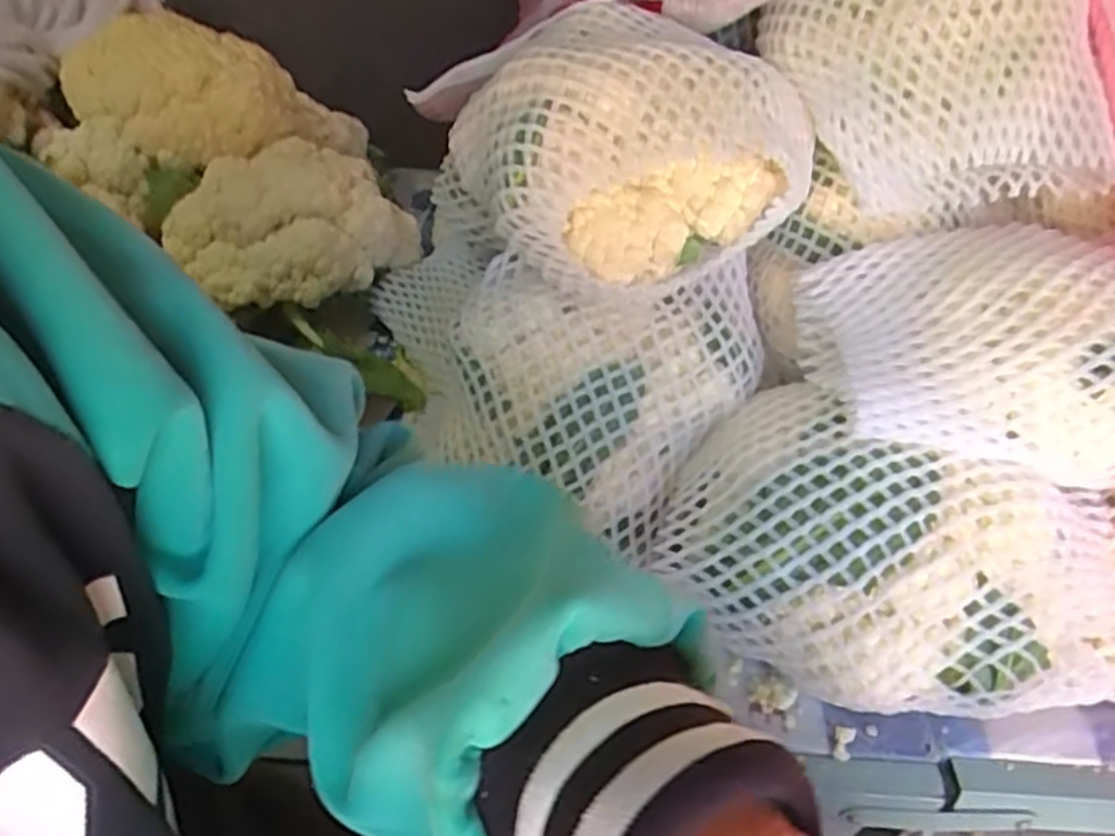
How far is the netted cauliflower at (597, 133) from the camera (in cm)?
49.3
